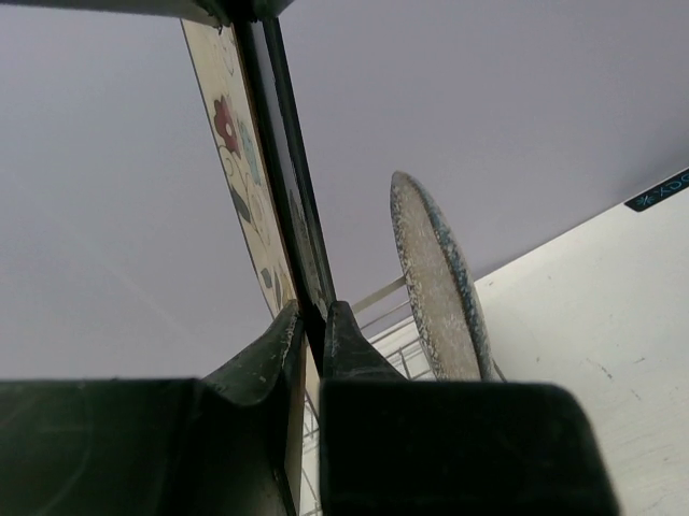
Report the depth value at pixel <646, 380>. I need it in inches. Approx. 16 in
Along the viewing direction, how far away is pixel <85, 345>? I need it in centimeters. Approx. 67 cm
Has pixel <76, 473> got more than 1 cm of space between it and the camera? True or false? True
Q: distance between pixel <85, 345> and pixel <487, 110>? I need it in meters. Approx. 0.69 m
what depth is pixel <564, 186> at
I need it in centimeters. Approx. 58 cm
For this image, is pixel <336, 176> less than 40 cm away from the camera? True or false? False
